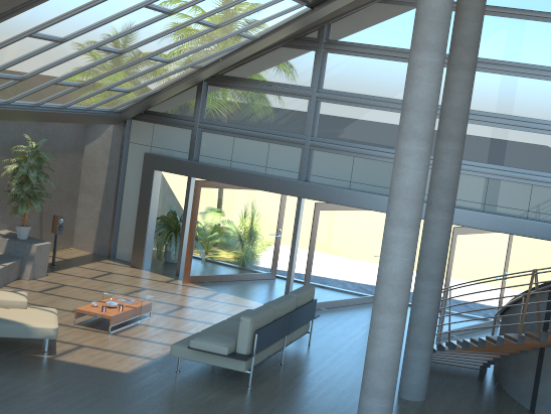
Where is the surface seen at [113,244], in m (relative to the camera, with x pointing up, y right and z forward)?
(-0.75, -3.28, 18.65)

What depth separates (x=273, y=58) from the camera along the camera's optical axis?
16.6 m

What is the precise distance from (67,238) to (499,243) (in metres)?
8.83

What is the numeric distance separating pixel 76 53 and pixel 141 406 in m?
5.29

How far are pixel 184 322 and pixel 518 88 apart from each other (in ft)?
22.2

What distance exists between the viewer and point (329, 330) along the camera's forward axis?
1489cm

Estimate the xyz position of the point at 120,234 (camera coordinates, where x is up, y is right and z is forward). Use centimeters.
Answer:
(-55, -313, 1859)

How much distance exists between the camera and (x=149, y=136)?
59.3 ft

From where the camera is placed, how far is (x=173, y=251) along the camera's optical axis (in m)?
18.3

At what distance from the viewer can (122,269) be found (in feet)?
58.1

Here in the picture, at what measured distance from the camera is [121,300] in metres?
14.2

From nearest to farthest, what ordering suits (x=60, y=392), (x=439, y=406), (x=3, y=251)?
1. (x=60, y=392)
2. (x=439, y=406)
3. (x=3, y=251)

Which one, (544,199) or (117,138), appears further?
(117,138)

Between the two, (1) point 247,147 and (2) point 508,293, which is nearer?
(1) point 247,147

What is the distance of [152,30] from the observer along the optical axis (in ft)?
42.9

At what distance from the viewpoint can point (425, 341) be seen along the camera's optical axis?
1163cm

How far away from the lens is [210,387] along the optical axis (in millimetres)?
11384

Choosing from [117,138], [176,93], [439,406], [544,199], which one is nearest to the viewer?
[439,406]

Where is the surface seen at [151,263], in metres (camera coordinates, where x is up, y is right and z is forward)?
(-1.15, -2.52, 18.65)

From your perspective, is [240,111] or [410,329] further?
[240,111]

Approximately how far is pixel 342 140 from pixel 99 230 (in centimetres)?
581

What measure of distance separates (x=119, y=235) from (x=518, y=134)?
8.38 metres

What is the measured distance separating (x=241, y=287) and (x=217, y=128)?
3088 millimetres
